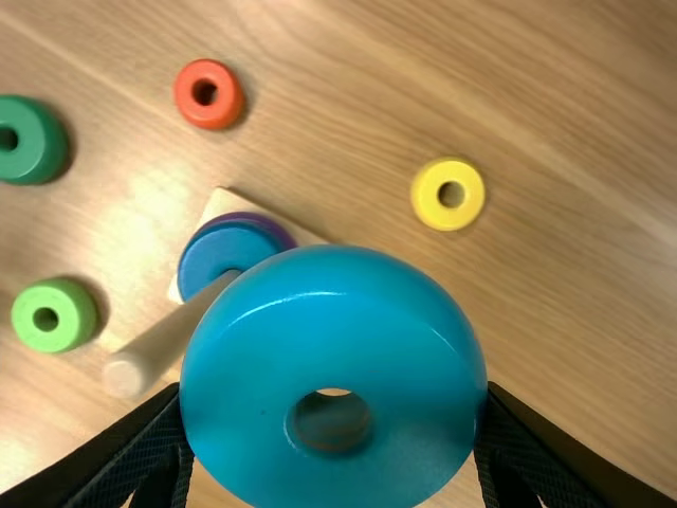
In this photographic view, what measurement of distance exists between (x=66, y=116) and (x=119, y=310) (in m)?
0.140

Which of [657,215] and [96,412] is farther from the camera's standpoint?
[96,412]

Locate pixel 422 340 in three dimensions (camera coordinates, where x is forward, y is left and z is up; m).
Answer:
(0.075, -0.017, -0.015)

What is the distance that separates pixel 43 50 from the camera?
0.900 feet

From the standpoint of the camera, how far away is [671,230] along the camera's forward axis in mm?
289

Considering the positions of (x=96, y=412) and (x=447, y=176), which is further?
(x=96, y=412)

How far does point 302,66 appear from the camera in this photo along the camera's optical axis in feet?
0.901

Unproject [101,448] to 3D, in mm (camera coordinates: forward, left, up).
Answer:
(63, 36, -30)

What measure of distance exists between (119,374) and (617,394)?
34.6 cm

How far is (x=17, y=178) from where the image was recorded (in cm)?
26.7

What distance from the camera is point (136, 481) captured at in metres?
0.069

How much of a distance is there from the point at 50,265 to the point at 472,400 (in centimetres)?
31.6

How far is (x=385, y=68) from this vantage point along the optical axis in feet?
0.900

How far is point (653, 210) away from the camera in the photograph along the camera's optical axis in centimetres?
28.7

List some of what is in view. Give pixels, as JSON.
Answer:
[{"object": "yellow ring", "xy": [428, 195]}, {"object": "light blue ring", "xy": [333, 343]}]

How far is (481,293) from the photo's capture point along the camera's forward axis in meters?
0.296

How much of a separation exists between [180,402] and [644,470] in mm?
383

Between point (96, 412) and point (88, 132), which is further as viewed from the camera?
point (96, 412)
